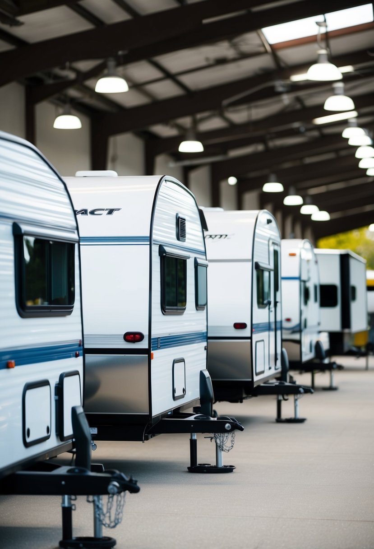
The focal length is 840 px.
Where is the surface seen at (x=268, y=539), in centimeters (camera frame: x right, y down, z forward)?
(55, 178, 564)

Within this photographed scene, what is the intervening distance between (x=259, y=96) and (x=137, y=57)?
221 inches

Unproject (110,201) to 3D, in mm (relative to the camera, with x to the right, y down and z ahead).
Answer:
(-684, -650, 7465)

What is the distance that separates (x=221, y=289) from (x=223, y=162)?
17.0 meters

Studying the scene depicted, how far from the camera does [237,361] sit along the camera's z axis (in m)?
10.2

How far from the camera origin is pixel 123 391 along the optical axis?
720cm

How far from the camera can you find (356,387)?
659 inches

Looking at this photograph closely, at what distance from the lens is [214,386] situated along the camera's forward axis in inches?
406

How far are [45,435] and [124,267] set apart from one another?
212 cm

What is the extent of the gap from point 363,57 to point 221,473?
13.3 metres

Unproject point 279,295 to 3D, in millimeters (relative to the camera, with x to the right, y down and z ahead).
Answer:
(1345, 307, 12234)

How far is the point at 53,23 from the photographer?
44.9ft

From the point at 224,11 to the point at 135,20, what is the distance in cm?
148

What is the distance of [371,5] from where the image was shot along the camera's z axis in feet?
53.7

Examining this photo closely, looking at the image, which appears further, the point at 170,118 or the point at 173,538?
the point at 170,118

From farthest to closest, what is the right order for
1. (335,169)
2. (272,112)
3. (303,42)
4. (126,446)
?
1. (335,169)
2. (272,112)
3. (303,42)
4. (126,446)

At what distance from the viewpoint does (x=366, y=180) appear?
3666cm

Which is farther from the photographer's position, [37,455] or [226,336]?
[226,336]

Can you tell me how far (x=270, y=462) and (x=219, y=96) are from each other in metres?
11.8

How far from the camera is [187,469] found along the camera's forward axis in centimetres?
827

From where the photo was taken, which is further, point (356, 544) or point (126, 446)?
point (126, 446)

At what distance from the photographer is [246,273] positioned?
33.8 ft

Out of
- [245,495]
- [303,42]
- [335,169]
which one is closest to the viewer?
[245,495]
